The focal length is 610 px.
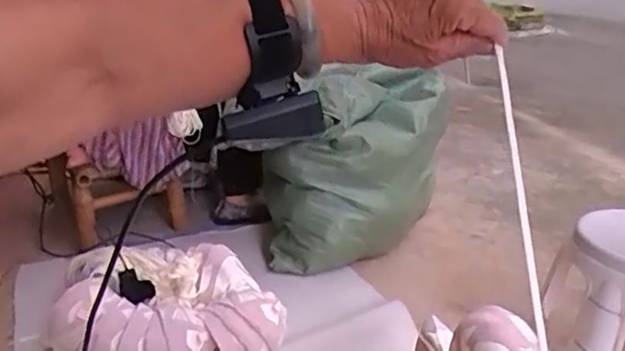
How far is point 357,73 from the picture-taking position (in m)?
1.572

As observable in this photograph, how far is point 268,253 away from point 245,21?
46.86 inches

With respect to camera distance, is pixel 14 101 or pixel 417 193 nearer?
pixel 14 101

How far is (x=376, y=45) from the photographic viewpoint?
16.33 inches

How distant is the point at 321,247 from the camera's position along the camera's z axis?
4.810 ft

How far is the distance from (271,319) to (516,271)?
2.284 feet

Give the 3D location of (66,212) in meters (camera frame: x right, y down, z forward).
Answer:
(-0.695, 0.106, 1.717)

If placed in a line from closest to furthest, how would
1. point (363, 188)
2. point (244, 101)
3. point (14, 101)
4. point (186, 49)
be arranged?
1. point (14, 101)
2. point (186, 49)
3. point (244, 101)
4. point (363, 188)

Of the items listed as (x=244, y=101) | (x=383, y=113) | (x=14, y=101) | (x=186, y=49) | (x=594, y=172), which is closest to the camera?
(x=14, y=101)

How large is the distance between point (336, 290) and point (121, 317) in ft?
1.875

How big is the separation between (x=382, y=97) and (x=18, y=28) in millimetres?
1360

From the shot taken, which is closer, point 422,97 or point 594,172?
point 422,97

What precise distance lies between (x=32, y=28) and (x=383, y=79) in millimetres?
1346

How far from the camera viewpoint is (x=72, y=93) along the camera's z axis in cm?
32.5

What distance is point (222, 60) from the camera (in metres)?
0.359

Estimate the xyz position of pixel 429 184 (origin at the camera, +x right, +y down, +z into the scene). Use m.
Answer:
(0.309, 0.023, 1.601)

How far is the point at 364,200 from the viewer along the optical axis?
4.608 ft

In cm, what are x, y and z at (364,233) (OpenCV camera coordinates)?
(12.6, 13.9, 145.9)

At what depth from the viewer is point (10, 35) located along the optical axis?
12.26 inches

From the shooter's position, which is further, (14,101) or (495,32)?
(495,32)

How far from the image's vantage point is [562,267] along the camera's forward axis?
1.269 m

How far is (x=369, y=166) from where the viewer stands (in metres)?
1.409

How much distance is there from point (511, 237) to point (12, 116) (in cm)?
160.2
